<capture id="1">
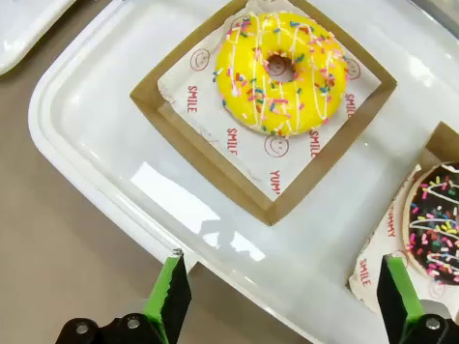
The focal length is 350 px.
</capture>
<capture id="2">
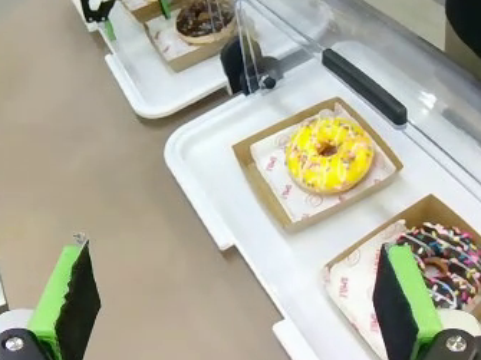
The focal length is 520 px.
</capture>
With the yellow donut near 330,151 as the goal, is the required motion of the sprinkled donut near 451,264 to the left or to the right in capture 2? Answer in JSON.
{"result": "left"}
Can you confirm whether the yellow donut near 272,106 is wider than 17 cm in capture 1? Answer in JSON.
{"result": false}
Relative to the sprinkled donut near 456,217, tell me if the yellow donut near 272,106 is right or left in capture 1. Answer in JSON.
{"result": "left"}
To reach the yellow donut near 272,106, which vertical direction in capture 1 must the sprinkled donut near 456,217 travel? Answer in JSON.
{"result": "up"}
